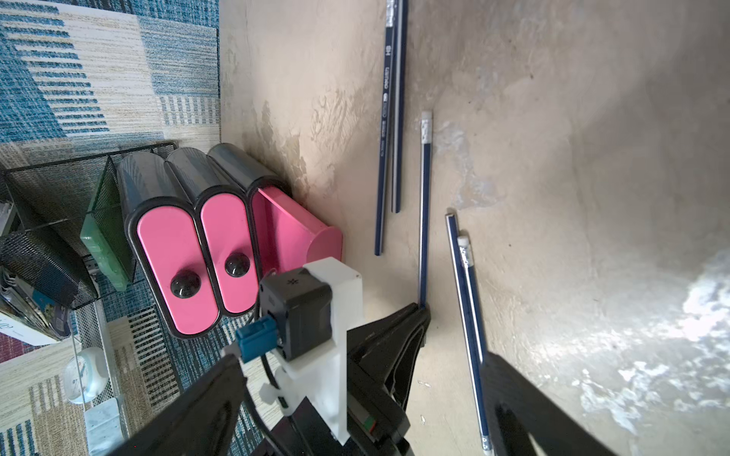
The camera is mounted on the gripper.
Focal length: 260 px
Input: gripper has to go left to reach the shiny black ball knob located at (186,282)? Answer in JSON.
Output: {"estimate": true}
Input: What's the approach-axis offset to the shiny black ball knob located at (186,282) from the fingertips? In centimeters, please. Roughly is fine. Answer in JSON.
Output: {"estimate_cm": 18}
